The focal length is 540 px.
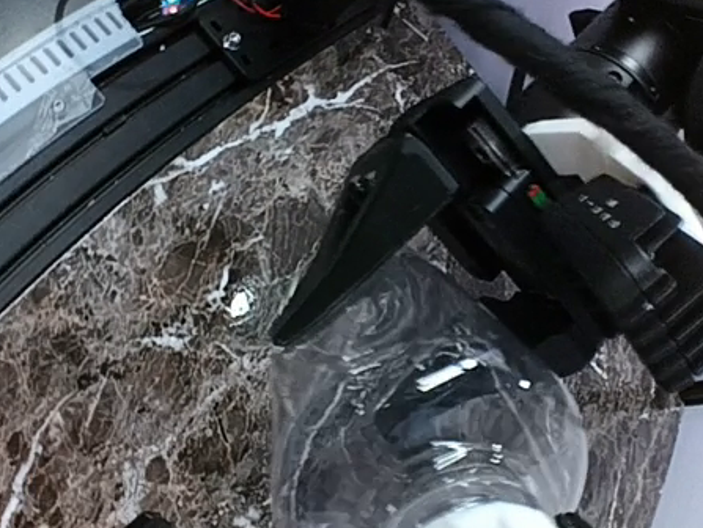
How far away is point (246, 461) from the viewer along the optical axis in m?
0.320

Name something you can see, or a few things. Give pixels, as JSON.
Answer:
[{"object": "unlabelled bottle", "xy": [404, 431]}]

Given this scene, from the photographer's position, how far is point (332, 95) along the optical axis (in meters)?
0.426

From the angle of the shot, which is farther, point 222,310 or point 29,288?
point 222,310

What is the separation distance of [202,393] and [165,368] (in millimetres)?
28

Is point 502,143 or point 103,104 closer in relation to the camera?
point 502,143

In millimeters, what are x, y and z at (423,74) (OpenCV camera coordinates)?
(70, -185, 501)

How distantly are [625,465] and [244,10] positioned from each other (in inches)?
25.02

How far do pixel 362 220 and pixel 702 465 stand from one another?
75.8 centimetres

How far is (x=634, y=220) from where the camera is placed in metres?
0.091

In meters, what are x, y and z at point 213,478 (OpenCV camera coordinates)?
(-0.085, 0.131, 0.305)

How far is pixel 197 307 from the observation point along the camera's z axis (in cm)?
32.5

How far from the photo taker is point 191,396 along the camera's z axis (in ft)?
1.016

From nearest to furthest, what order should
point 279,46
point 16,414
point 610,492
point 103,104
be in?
point 16,414 → point 103,104 → point 279,46 → point 610,492

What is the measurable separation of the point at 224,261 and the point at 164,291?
1.80 inches

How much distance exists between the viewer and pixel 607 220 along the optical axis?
0.310 ft

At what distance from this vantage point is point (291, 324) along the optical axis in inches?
6.59

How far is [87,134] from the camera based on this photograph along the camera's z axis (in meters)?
0.304
